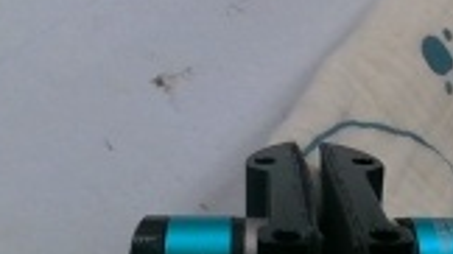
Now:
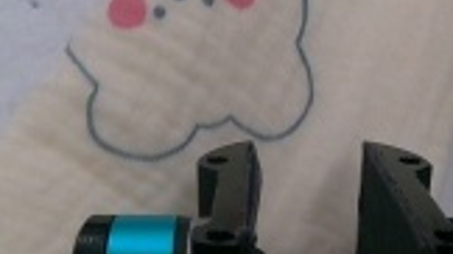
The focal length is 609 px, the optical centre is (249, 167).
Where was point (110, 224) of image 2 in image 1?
on the gripper
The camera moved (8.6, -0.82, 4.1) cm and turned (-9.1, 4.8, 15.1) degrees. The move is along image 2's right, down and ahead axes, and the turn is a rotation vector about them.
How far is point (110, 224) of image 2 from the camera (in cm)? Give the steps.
Match in image 1: it moves with the camera, so can't triangulate
Depth by eye ≈ 8.3 cm
